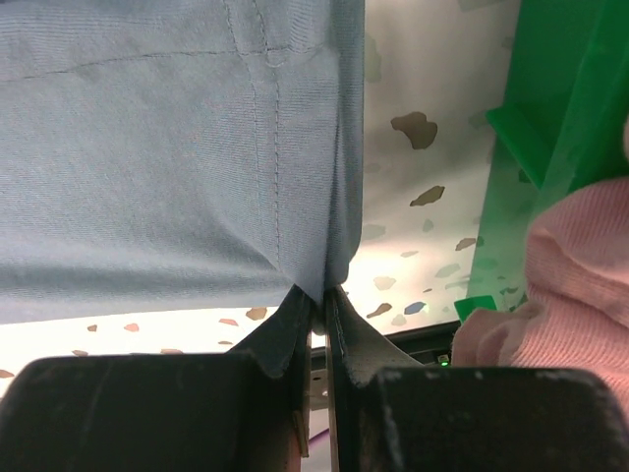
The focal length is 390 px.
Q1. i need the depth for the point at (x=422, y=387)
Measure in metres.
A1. 0.032 metres

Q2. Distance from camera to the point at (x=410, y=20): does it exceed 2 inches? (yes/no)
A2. yes

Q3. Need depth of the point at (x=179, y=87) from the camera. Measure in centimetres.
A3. 11.3 centimetres

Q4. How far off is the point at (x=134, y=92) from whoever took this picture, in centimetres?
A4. 11.3 centimetres

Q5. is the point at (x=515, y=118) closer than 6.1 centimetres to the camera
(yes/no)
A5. no

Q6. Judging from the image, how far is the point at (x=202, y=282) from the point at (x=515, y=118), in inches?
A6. 5.5 inches

